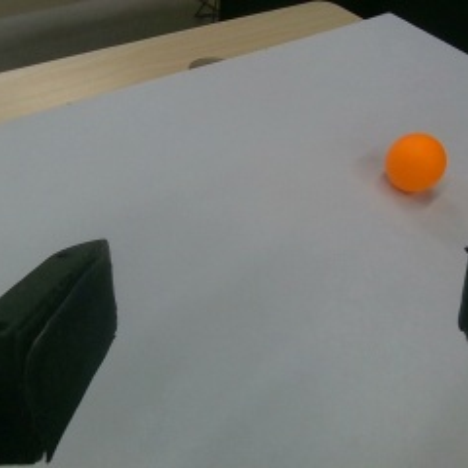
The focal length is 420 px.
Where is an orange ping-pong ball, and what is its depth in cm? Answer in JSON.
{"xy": [416, 156], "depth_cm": 27.8}
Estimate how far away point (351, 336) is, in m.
0.22
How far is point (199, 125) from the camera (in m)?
0.32
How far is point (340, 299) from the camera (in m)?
0.24
